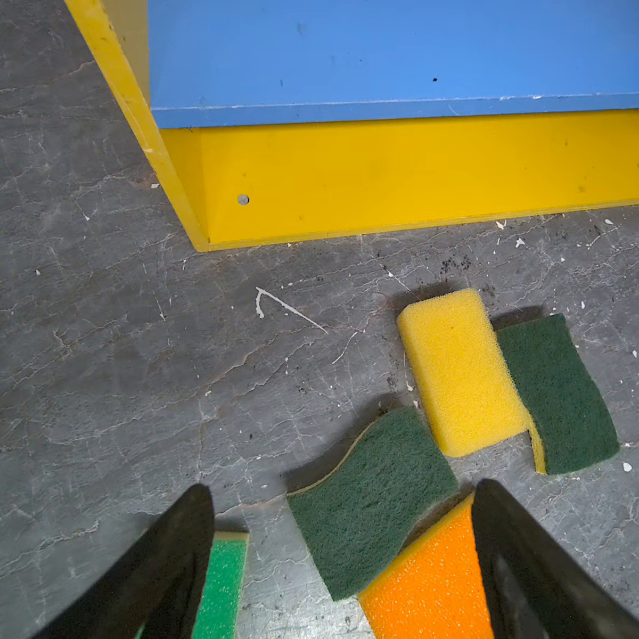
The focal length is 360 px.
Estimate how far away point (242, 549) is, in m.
0.23
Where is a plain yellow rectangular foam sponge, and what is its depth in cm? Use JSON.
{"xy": [475, 409], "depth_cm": 27.2}
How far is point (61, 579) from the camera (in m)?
0.23
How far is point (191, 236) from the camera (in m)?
0.28
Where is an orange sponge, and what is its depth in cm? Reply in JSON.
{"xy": [425, 597], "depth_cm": 23.6}
